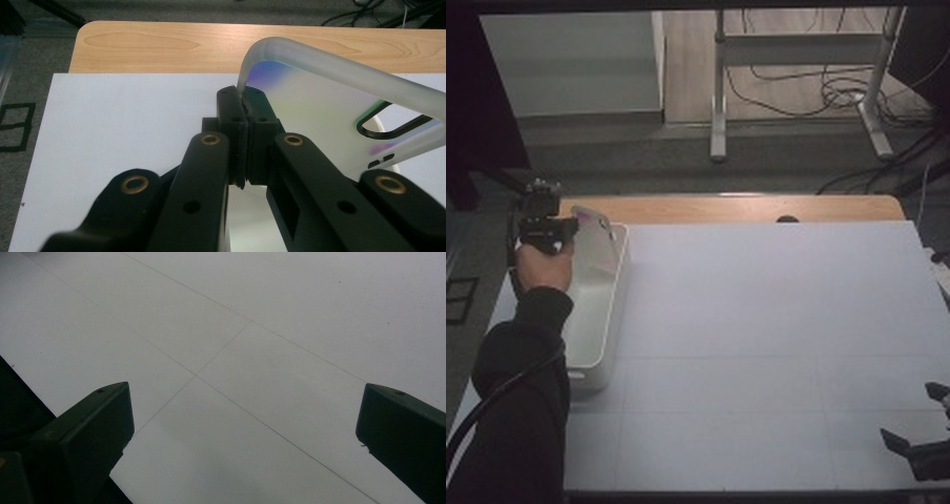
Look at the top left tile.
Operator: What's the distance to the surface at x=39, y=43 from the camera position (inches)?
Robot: roughly 41.3in
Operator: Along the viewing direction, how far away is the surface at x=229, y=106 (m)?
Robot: roughly 0.103m
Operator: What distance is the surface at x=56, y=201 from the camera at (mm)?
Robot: roughly 177mm
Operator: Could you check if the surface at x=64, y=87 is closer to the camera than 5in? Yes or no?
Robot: no
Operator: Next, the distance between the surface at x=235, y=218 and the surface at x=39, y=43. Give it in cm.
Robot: roughly 130.2cm
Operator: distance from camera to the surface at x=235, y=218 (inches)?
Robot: roughly 7.3in
